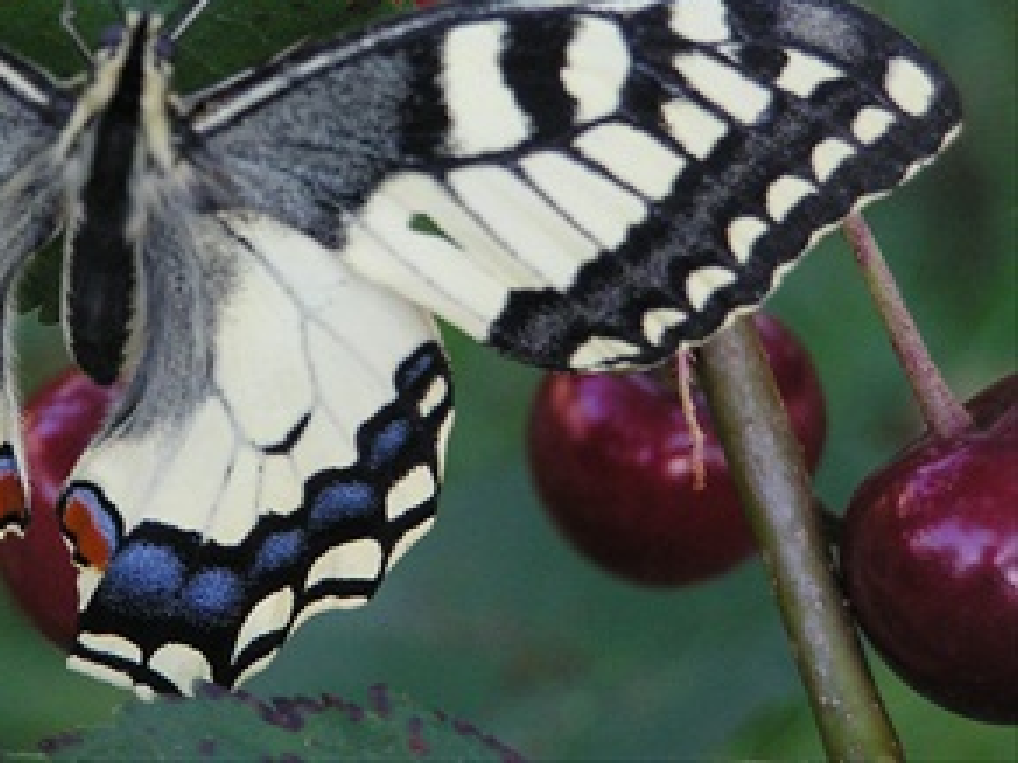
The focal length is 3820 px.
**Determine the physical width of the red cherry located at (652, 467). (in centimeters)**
~1.5 cm

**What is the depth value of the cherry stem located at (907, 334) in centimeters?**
~16.9 cm

